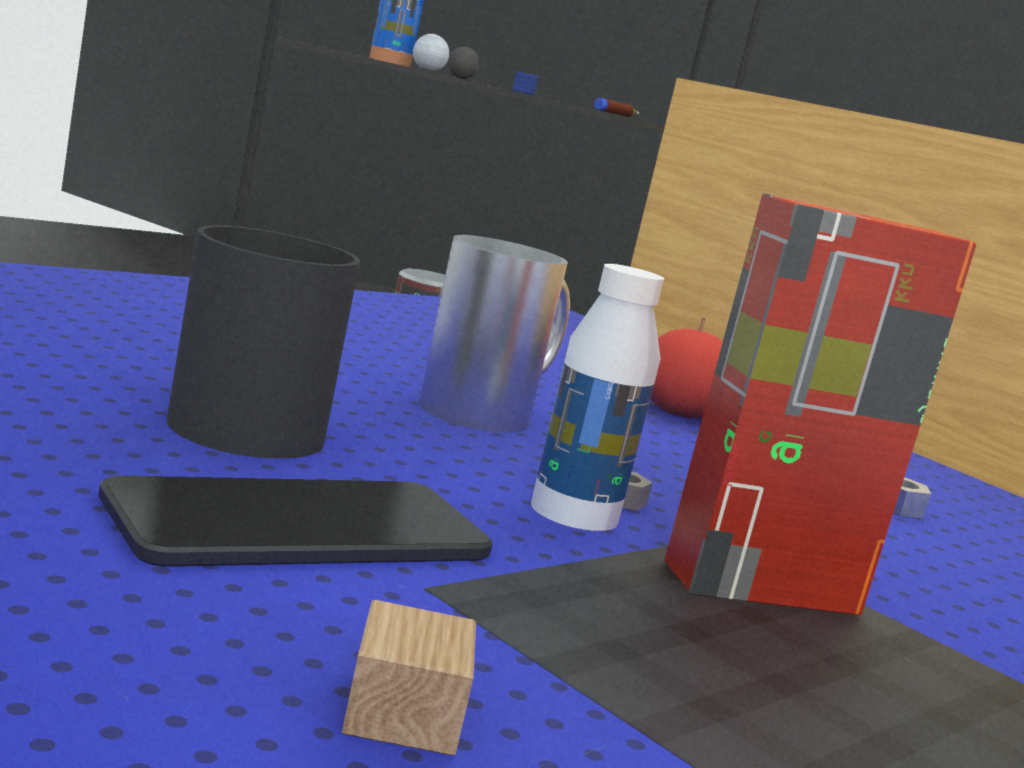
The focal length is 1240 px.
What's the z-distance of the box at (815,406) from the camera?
Approx. 550 mm.
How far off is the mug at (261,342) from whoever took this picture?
Approx. 599 mm.
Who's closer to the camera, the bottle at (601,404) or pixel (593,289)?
The bottle at (601,404).
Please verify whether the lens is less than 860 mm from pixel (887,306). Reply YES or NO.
YES.
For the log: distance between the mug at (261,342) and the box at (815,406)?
Approx. 261 mm.
